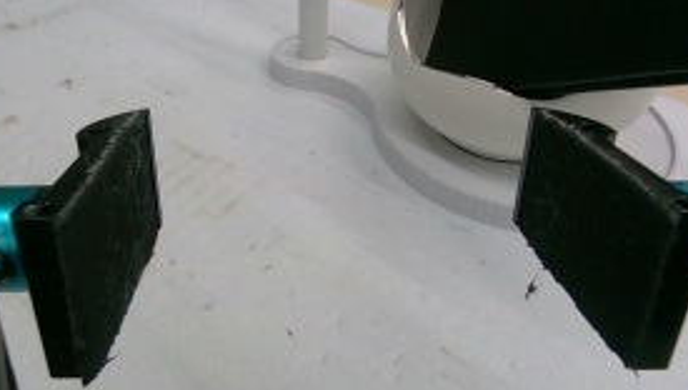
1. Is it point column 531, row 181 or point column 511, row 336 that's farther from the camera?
point column 511, row 336
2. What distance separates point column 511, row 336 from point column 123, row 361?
15.7 centimeters
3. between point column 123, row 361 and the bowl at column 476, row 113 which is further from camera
the bowl at column 476, row 113
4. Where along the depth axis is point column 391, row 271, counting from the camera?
25.3 centimeters
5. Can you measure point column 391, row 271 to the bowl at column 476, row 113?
8.3 centimeters
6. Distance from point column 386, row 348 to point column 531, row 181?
12.5 centimeters
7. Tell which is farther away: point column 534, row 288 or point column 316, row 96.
point column 316, row 96
